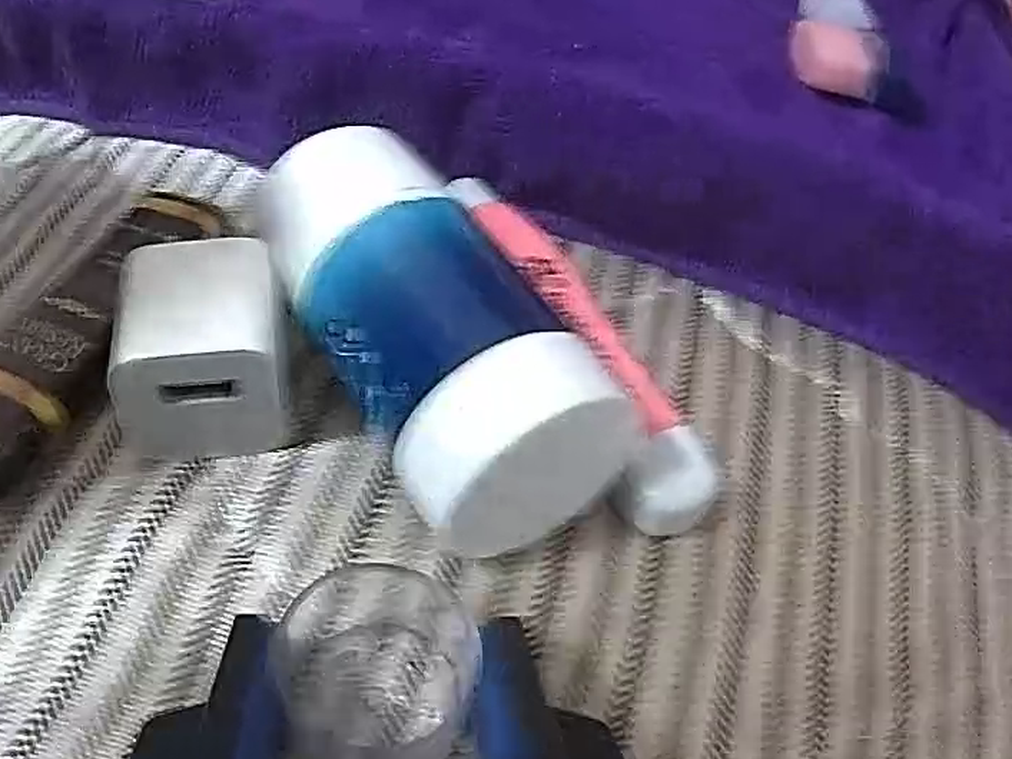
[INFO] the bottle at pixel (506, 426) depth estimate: 11.6 centimetres.
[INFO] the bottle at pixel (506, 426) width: 3.1 centimetres.
